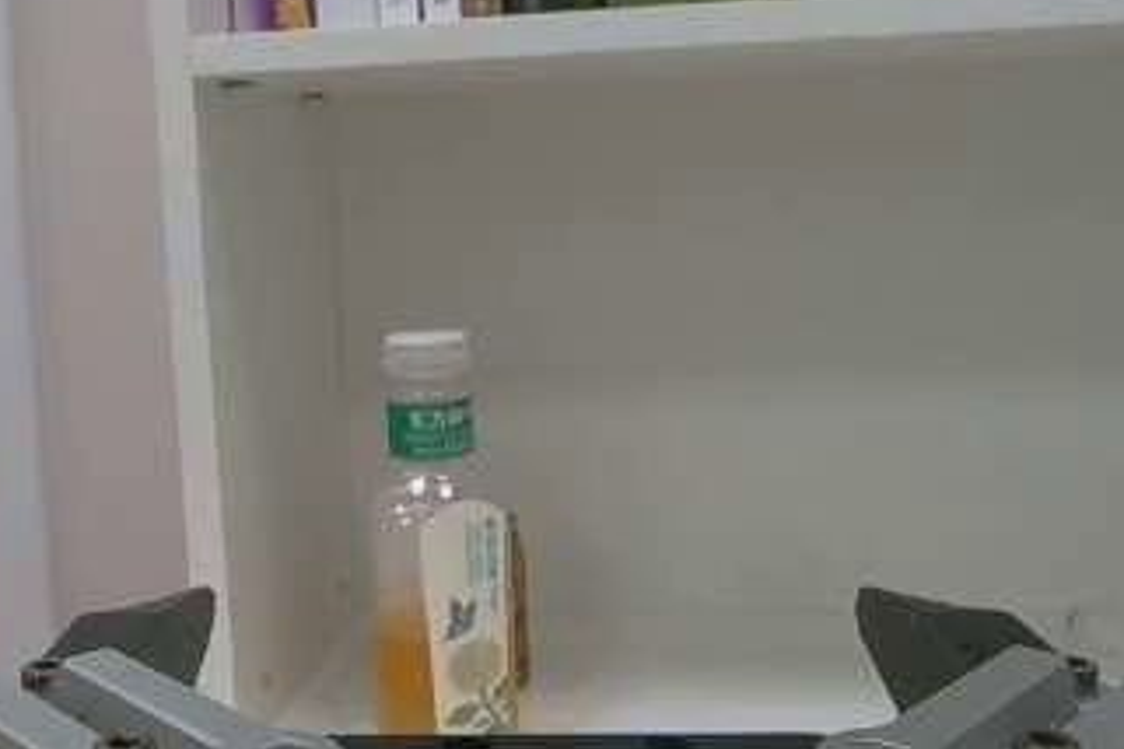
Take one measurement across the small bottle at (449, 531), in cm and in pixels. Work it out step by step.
Physical size: about 6.2 cm
Edges: (376, 533), (509, 530)
Size in pixels = sqrt((509 - 376)^2 + (533 - 530)^2) = 133 px
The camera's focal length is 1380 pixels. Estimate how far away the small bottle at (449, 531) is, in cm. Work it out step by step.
Distance = focal length * physical size / size in pixels = 1380 * 6.2 / 133 = 64.3 cm
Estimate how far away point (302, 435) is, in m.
0.789
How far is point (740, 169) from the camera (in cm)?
82.5
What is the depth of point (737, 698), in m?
0.722
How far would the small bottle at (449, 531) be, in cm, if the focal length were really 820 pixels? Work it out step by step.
Distance = focal length * physical size / size in pixels = 820 * 6.2 / 133 = 38.2 cm
